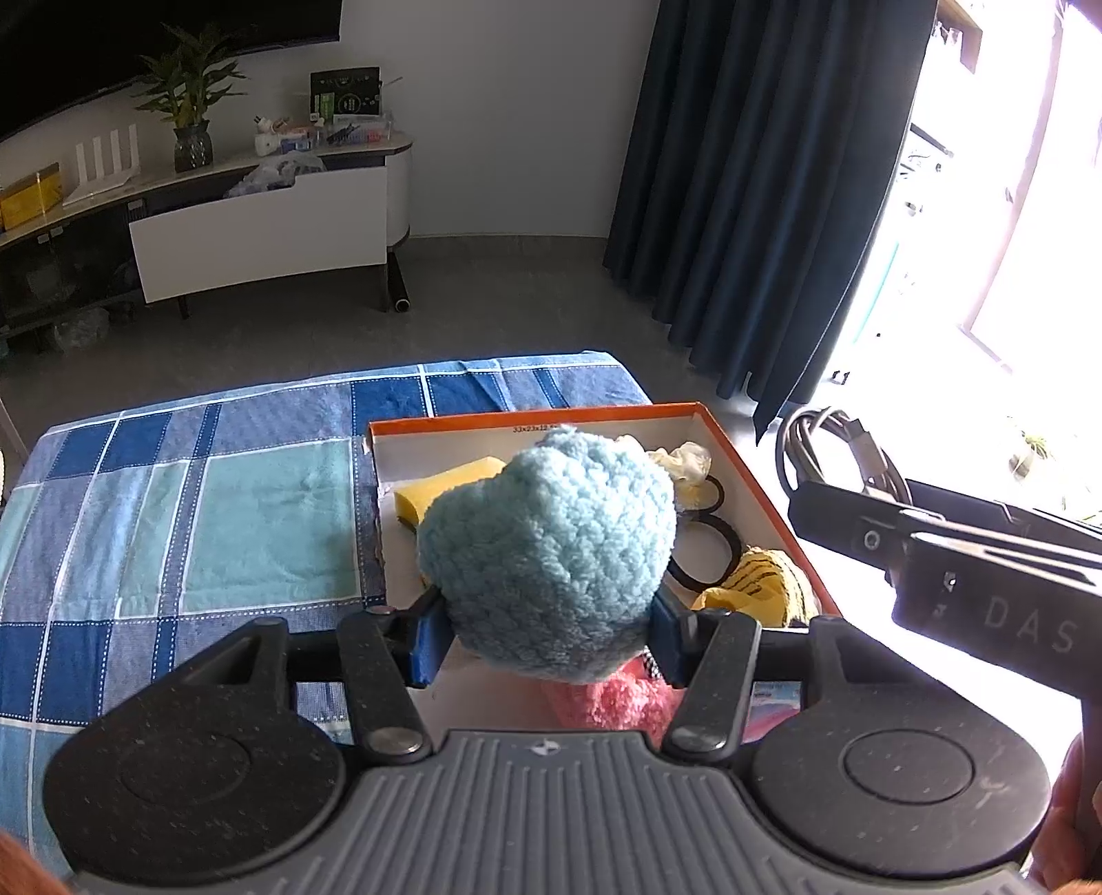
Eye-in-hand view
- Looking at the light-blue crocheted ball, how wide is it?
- It measures about 0.058 m.
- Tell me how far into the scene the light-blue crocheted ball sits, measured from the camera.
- Its depth is about 0.107 m.
